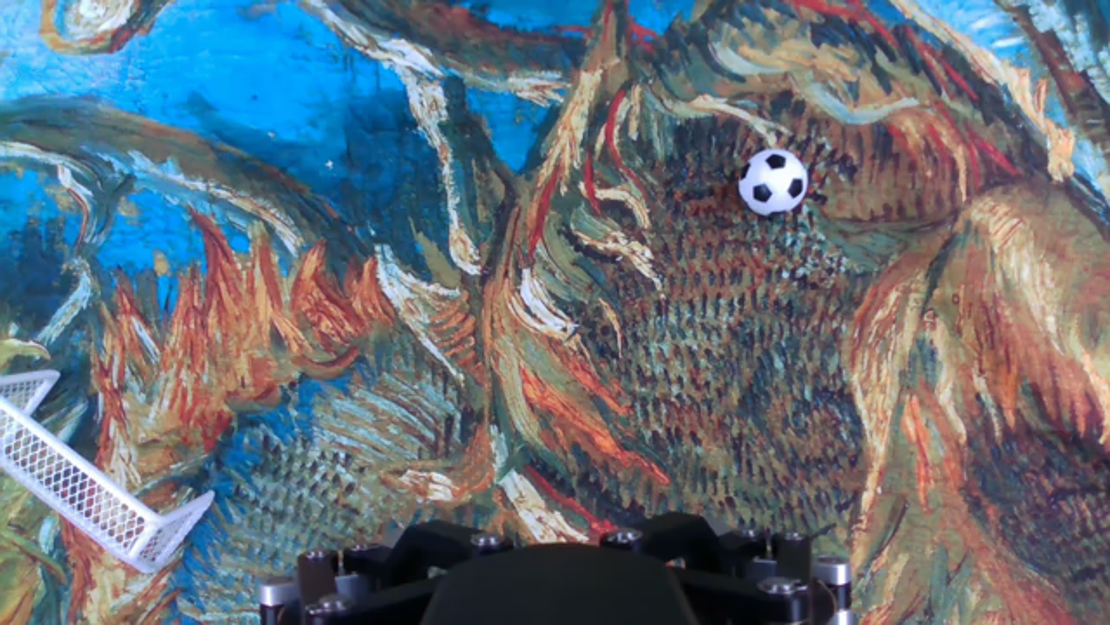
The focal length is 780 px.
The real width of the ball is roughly 35 mm.
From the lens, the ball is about 419 mm away.
